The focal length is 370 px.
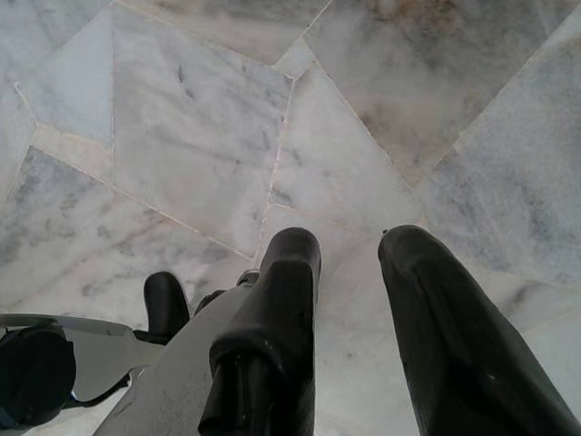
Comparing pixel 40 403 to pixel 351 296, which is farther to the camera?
pixel 351 296

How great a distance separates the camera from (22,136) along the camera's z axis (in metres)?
0.703

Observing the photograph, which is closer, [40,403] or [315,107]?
[40,403]

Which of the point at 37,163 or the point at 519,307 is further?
the point at 37,163

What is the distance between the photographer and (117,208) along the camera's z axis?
26.34 inches

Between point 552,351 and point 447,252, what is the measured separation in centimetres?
67.4

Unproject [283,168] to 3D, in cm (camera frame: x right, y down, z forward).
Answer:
(-0.7, -7.9, 63.0)

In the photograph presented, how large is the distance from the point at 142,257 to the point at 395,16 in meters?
0.608

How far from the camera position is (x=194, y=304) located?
2.119 feet

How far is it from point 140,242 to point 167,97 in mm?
268

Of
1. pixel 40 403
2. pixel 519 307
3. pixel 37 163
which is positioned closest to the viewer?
pixel 40 403

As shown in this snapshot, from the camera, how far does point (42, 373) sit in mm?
304

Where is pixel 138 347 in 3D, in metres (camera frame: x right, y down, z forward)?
(-0.187, 0.167, 0.458)

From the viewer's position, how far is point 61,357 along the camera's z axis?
12.83 inches

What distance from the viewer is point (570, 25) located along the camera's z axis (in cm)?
58.3

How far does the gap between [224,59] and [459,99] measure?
0.410 metres

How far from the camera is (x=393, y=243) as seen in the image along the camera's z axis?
9.2 cm

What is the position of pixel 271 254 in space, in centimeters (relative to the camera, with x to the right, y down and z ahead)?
(-0.4, 1.0, 9.3)

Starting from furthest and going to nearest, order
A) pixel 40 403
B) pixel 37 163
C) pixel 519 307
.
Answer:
1. pixel 37 163
2. pixel 519 307
3. pixel 40 403

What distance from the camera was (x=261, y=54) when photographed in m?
0.639

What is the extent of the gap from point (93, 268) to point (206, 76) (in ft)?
1.336

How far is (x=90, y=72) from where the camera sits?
0.686m

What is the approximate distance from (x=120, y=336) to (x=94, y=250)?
0.306m
